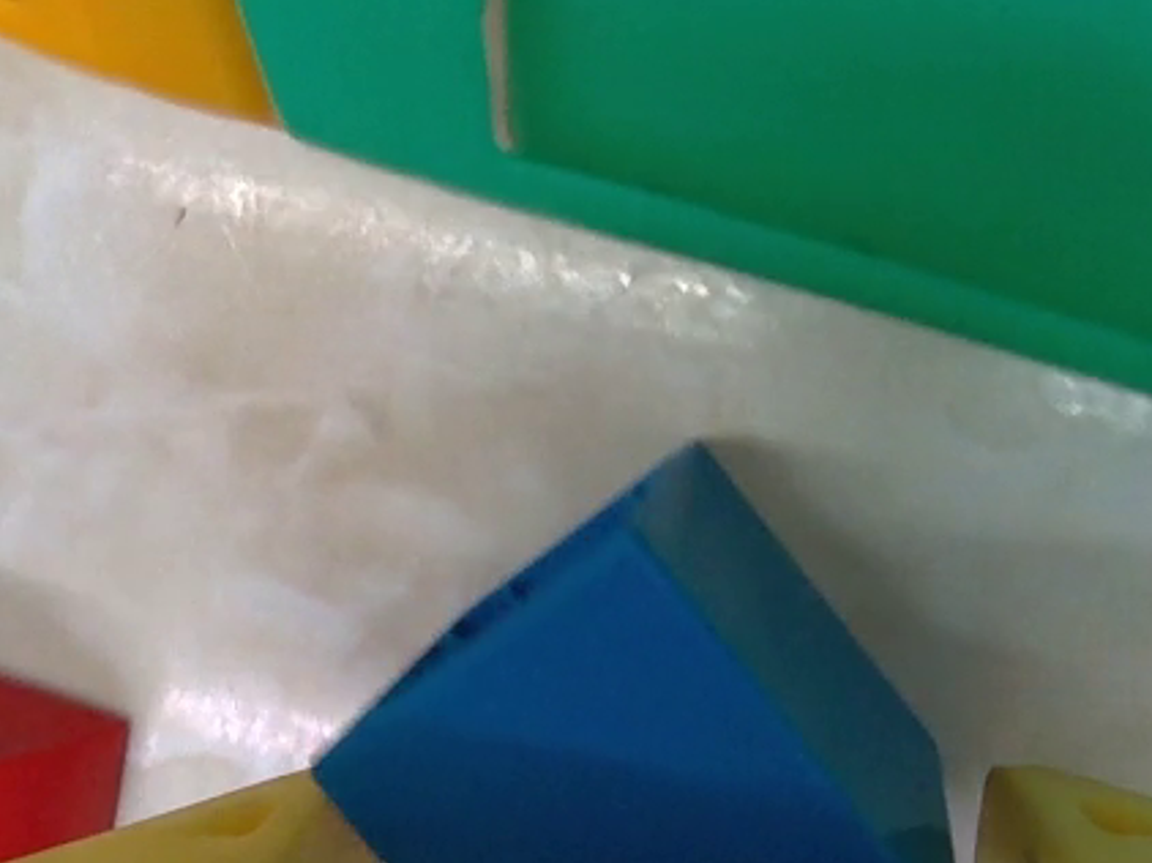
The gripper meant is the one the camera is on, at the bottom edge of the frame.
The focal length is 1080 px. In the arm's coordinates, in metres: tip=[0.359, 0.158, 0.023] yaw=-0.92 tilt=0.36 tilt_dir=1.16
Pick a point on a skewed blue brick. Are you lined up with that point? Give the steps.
Skewed blue brick: at (615, 774)
Spot straight below the gripper: (679, 821)
Offset right in the picture ≈ -0.002 m
Offset up in the picture ≈ 0.013 m
Picture right, in the arm's axes = (cos(yaw), sin(yaw)) = (cos(-0.92), sin(-0.92)) = (0.606, -0.796)
Picture up, in the arm's axes = (-sin(yaw), cos(yaw)) = (0.796, 0.606)
Move = offset right × picture right + offset up × picture up = -0.002 × (0.606, -0.796) + 0.013 × (0.796, 0.606) = (0.009, 0.009) m
Target = tip + move = (0.359, 0.158) + (0.009, 0.009) = (0.368, 0.167) m
Length of the move = √(0.009² + 0.009²) = 0.013 m
Lined up (within 0.02 m)? 0.013 < 0.02, so yes
